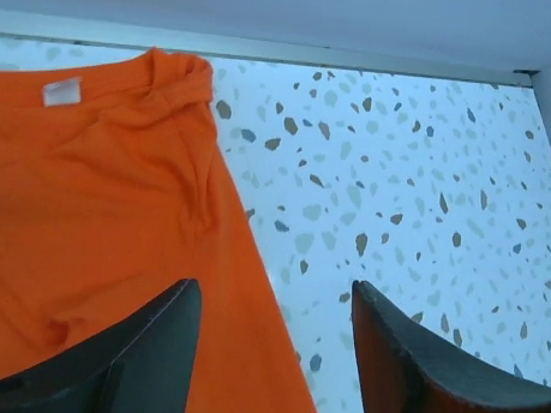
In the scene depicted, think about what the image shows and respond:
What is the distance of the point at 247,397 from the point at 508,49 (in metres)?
0.563

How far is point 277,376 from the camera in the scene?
1.280 ft

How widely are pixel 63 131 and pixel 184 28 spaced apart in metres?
0.153

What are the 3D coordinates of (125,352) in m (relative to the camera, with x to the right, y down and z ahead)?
(-0.028, 0.027, 0.088)

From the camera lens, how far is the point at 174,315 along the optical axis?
0.112 meters

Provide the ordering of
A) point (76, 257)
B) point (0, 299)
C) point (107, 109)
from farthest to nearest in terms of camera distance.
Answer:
point (107, 109)
point (76, 257)
point (0, 299)

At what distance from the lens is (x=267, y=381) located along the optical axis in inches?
15.16

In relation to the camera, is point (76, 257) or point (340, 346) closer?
point (76, 257)

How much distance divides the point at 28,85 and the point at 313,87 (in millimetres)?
267

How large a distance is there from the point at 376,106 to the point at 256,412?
1.139 ft

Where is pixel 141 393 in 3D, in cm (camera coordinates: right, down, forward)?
(-2.5, 3.5, 8.7)

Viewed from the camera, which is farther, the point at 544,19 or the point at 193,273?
the point at 544,19

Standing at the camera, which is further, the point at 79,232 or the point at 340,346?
the point at 340,346

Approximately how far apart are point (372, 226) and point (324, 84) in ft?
0.527

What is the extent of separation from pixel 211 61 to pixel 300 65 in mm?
103

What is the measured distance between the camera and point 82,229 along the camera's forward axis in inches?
13.86

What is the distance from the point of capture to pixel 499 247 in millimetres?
568

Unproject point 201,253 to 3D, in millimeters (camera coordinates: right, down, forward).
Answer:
(-61, 39, 390)

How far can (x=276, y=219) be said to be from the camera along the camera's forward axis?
0.435 m

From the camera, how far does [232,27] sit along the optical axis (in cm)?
45.3

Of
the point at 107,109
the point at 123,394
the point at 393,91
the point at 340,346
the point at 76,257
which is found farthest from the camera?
the point at 393,91

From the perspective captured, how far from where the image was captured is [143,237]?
0.372m

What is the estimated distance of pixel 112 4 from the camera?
1.268 feet
